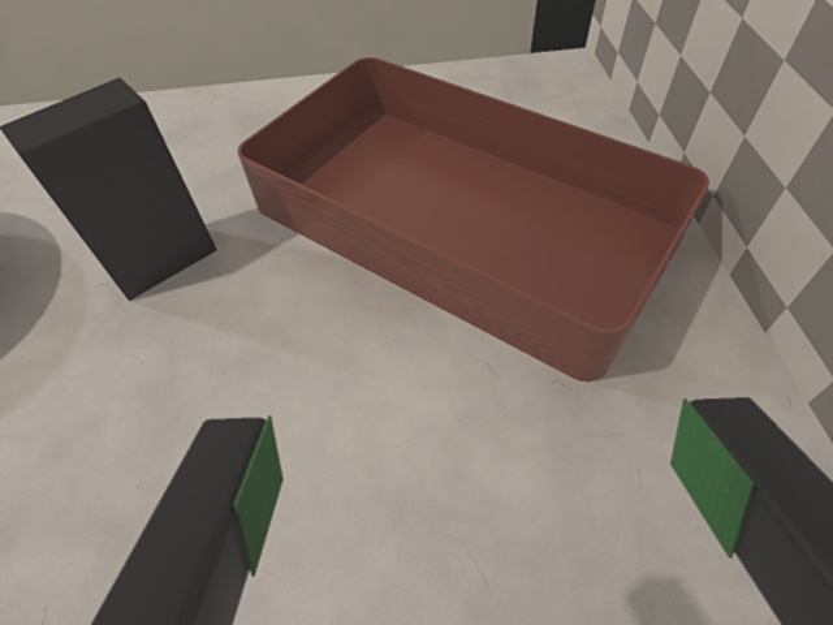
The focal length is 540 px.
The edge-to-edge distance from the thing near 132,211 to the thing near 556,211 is 1.7 inches.
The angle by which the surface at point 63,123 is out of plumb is 90 deg.
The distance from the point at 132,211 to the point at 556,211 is 11.4 inches.
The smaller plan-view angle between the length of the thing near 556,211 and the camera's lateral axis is 35 deg.
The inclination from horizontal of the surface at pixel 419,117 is 90 deg.
